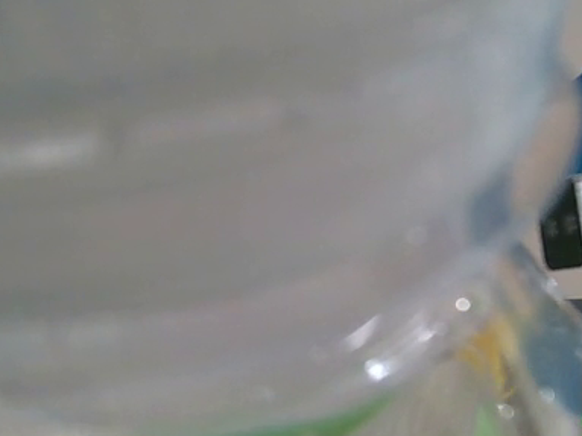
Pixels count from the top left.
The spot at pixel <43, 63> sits 193mm from the camera.
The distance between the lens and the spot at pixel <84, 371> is 185mm.
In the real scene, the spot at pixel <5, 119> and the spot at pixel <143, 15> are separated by 56mm, point to point.
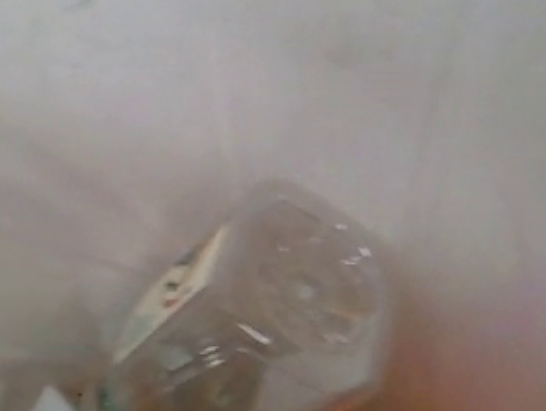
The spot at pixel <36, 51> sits 181mm from the camera.
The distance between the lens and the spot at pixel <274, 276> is 227mm.
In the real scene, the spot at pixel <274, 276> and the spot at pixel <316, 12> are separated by 79mm, point to point.
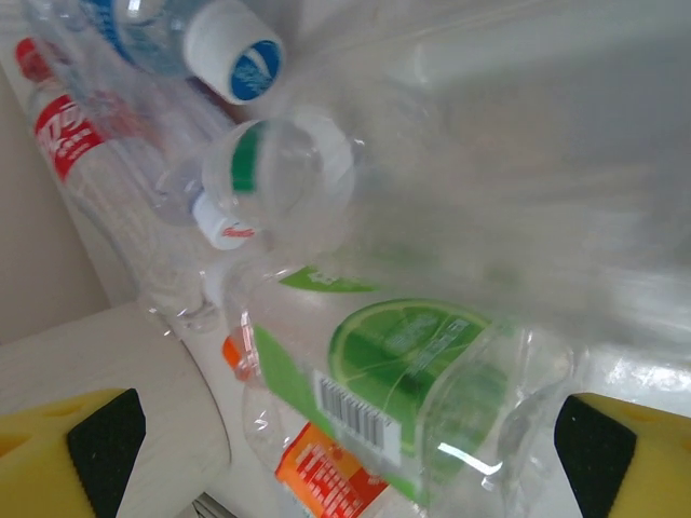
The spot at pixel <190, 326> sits 247mm from the camera.
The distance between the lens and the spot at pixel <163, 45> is 160mm.
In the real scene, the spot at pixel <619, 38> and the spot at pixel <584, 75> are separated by 10mm, point to point.
